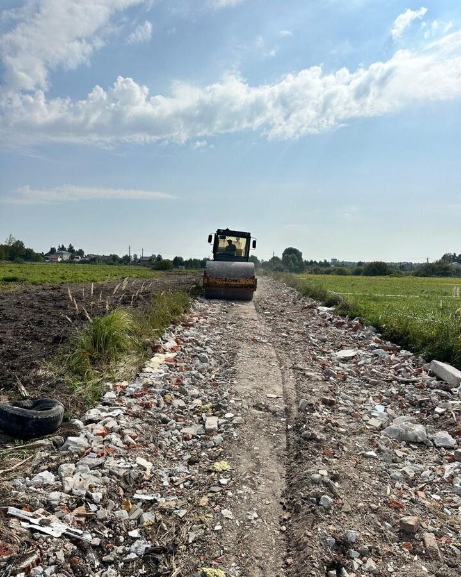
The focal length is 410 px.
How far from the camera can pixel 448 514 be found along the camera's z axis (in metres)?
3.50

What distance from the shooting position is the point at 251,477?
3779mm

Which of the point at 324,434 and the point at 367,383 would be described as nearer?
the point at 324,434

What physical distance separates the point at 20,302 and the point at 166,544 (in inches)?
460

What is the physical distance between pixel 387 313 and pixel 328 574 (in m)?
9.43

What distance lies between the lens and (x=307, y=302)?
17.1 meters

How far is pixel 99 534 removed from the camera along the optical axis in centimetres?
298

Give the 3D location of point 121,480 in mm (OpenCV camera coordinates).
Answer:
(-972, 1707, 3639)

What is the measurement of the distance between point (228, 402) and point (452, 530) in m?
2.87

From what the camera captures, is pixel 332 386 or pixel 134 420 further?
pixel 332 386

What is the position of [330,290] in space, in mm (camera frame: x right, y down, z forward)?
(5642, 90, 23016)

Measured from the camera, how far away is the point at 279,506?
3.43 metres

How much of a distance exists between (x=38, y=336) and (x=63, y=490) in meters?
4.98

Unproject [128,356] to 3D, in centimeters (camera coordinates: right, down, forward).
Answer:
(-169, 112, 675)

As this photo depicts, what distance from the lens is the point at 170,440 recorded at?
15.1ft

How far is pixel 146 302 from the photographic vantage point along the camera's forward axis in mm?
12312

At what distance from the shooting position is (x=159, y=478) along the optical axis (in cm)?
384

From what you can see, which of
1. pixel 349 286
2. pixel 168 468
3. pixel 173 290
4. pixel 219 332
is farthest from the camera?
pixel 349 286

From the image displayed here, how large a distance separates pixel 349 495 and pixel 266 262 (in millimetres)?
74230

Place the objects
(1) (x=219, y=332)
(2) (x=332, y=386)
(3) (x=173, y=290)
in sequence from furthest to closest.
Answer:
(3) (x=173, y=290)
(1) (x=219, y=332)
(2) (x=332, y=386)

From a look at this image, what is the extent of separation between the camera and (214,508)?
3.36 m

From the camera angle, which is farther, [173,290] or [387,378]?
[173,290]

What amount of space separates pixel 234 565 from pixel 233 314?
1017cm
